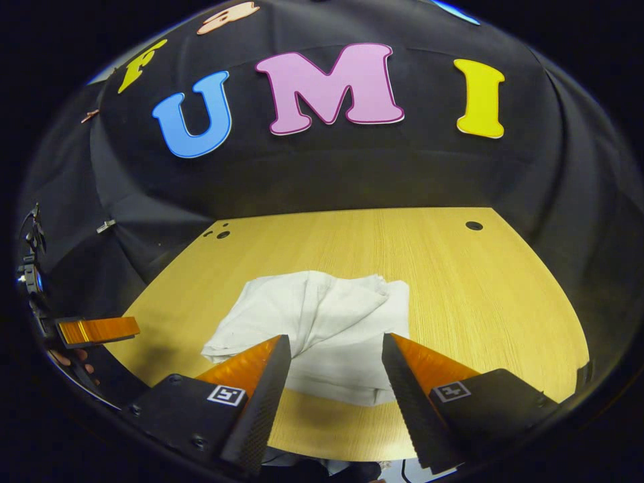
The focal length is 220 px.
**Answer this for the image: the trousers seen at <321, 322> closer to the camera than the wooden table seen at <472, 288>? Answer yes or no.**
yes

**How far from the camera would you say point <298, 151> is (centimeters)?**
59 centimeters

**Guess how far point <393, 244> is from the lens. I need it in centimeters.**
54 centimeters

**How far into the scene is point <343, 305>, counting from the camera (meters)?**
0.31 meters

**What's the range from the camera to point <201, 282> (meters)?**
0.52 meters

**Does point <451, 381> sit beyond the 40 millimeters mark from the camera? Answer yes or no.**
yes

